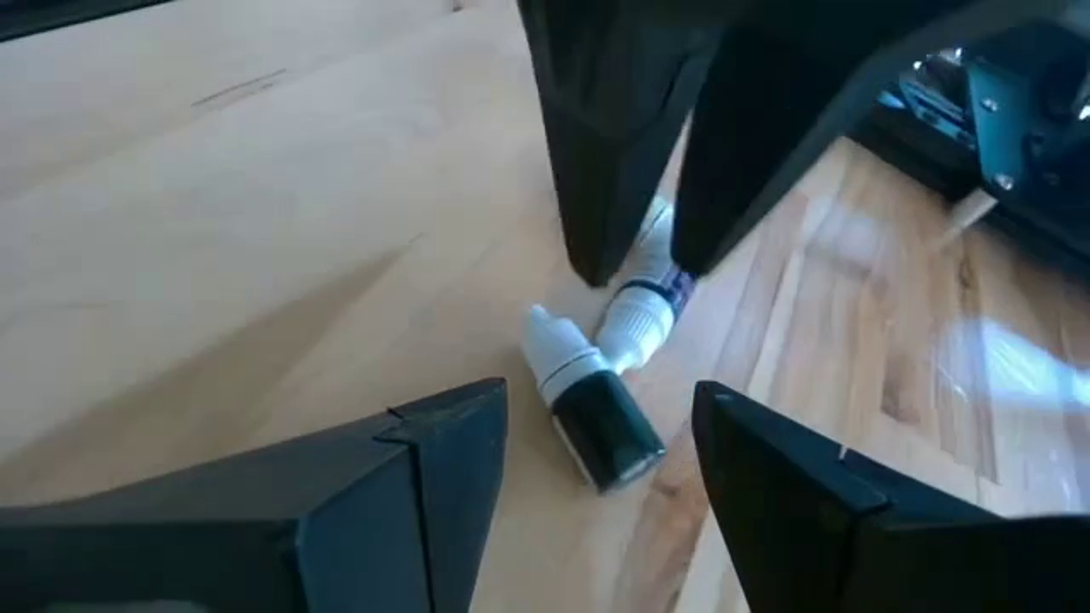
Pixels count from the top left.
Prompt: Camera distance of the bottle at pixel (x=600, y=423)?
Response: Approx. 0.121 m.

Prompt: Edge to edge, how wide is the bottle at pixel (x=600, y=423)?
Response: Approx. 0.017 m.

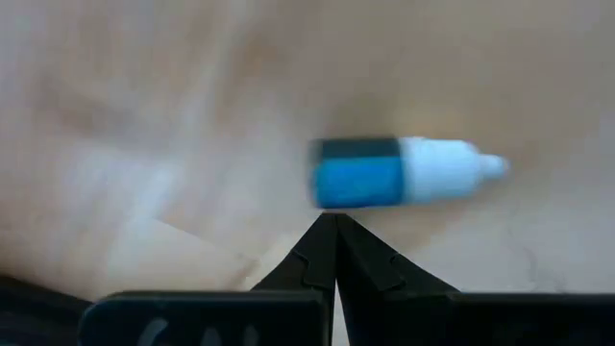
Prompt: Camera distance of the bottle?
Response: Approx. 0.083 m.

